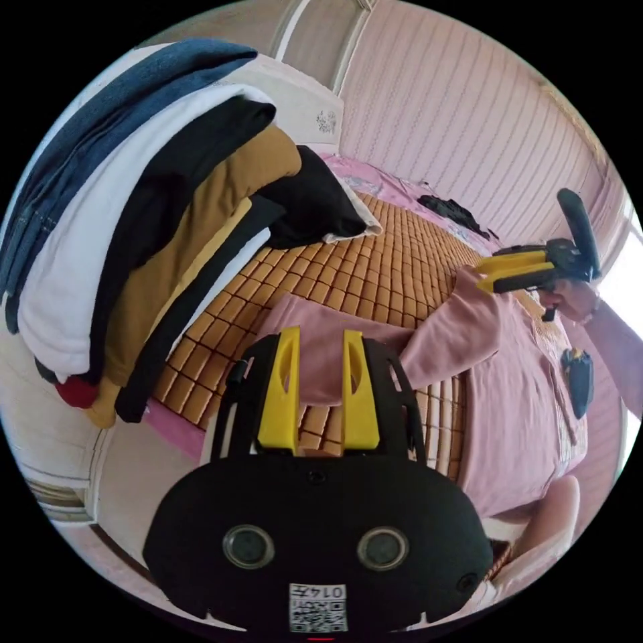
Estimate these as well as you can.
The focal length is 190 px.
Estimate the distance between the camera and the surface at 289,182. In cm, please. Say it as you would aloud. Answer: Thirty-seven centimetres
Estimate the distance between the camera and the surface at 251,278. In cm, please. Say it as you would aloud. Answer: Thirty-two centimetres
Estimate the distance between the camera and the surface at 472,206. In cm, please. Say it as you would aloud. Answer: One hundred forty-one centimetres
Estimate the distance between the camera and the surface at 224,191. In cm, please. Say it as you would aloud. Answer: Fifteen centimetres
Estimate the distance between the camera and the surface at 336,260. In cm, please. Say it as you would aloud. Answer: Thirty-nine centimetres
